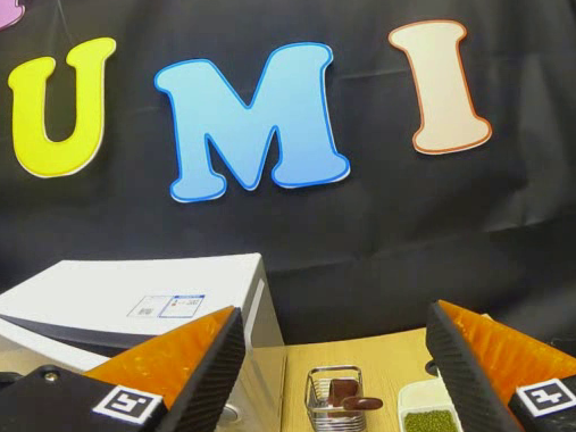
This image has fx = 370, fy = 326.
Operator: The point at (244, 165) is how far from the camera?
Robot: Somewhere near 67.9 cm.
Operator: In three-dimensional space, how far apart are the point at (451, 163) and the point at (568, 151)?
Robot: That's roughly 29.0 cm.
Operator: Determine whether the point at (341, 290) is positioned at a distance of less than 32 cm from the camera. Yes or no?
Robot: no
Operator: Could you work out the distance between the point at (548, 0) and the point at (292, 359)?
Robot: 103.8 cm
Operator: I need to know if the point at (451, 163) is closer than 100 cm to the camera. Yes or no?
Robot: yes
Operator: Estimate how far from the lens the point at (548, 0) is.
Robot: Depth: 53.2 cm.
